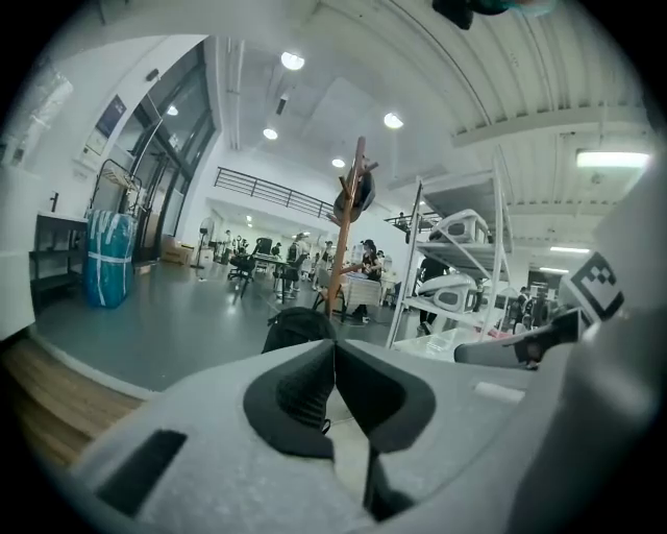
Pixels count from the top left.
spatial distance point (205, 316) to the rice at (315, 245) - Not in view
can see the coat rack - Yes
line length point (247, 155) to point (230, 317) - 19.7 ft
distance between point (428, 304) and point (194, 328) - 7.2 ft
